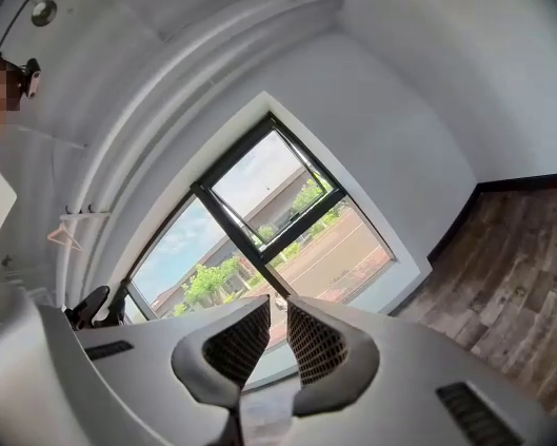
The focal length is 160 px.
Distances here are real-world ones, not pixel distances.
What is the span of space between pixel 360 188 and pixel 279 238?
705 millimetres

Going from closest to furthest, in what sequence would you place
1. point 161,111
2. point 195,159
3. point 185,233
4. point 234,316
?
point 234,316, point 161,111, point 195,159, point 185,233

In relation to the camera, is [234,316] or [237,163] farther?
[237,163]

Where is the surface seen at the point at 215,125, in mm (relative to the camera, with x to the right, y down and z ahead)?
(-420, -641, 909)

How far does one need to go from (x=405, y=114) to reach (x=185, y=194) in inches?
72.84

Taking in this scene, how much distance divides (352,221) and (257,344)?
1.293 meters

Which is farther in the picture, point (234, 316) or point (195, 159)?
point (195, 159)

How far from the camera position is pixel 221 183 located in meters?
1.293

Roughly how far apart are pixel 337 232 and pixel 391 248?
456 millimetres

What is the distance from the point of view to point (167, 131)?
831 mm

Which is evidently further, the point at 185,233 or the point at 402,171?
the point at 185,233

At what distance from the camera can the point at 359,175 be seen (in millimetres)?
876

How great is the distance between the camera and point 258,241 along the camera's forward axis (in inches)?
52.15

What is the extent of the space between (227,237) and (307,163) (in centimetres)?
91.4

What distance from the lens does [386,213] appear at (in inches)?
34.75

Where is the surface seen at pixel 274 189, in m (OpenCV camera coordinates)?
(-0.035, -0.284, 1.316)

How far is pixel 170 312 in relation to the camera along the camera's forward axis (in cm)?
148.6

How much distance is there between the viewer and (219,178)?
125.2 cm

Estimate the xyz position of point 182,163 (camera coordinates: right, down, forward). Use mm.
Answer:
(-657, -401, 949)

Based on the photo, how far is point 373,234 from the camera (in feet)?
3.981

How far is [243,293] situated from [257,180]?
1.002 m

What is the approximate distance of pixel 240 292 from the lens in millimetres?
1345

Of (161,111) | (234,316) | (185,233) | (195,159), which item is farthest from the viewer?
(185,233)
